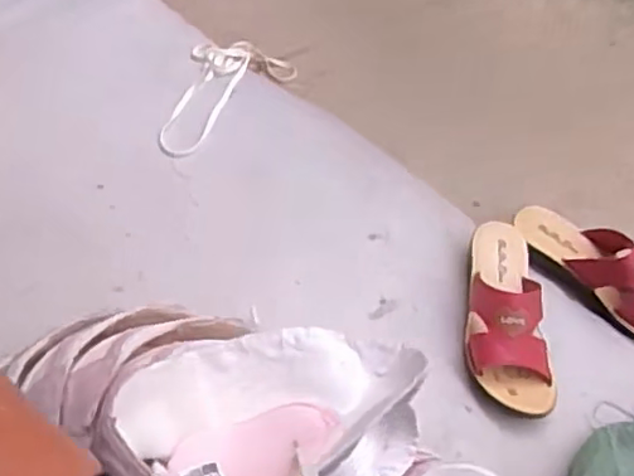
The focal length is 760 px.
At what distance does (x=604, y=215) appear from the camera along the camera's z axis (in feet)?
3.14

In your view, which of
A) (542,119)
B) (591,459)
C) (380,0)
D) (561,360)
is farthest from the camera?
(380,0)

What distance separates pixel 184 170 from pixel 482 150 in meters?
0.40

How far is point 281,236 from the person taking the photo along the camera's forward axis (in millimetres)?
929

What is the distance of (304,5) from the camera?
1164mm

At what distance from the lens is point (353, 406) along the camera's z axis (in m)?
0.51

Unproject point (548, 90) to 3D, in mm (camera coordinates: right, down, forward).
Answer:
(334, -214, 1099)

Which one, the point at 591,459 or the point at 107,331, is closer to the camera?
the point at 107,331

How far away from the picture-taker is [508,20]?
3.984 feet

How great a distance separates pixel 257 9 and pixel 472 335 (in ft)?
2.04

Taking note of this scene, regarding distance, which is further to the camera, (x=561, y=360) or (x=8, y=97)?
(x=8, y=97)

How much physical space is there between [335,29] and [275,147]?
9.93 inches

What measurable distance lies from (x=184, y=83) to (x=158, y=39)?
0.284ft

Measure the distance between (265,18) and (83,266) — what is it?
1.623 ft

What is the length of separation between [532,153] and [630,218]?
146 millimetres

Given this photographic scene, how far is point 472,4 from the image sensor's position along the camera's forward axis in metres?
1.23

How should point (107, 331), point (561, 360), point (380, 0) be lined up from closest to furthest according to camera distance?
point (107, 331)
point (561, 360)
point (380, 0)

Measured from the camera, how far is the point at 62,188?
3.101 ft

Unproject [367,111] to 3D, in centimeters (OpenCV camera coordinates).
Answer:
(7.0, -17.7, 106.0)

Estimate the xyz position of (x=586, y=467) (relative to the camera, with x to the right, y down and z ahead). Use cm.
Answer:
(25.2, 21.5, 73.0)

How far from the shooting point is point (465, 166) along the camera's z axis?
1000 millimetres

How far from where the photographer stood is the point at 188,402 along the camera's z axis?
48.4 centimetres

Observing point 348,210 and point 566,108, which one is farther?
point 566,108
